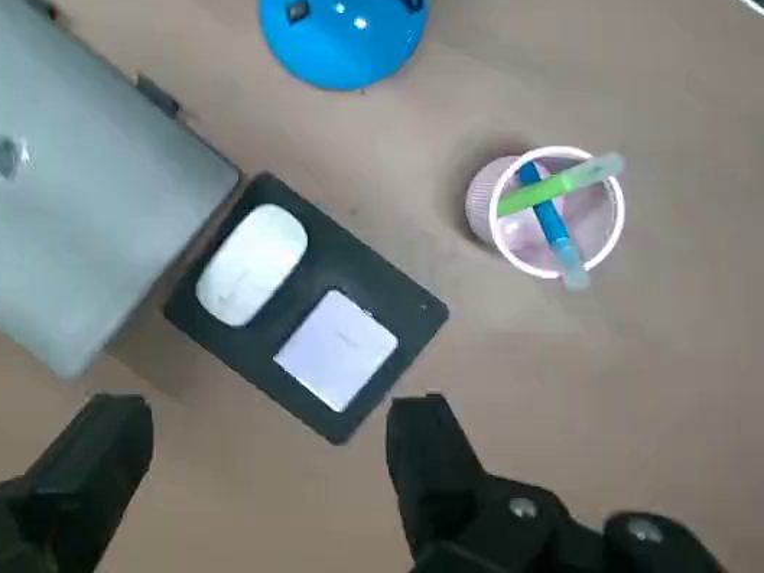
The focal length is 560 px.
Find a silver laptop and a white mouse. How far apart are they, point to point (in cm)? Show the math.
Silver laptop: at (5, 158), depth ≈ 43.6 cm
White mouse: at (265, 247), depth ≈ 46.8 cm
Gap across the image ≈ 21.4 cm
Depth gap = 46.8 - 43.6 = 3.2 cm
Straight-line distance = sqrt(gap across the image^2 + depth gap^2) = sqrt(21.4^2 + 3.2^2) = 21.6 cm
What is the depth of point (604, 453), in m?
0.486
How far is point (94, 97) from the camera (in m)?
0.454
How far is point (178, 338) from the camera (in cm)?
50.9
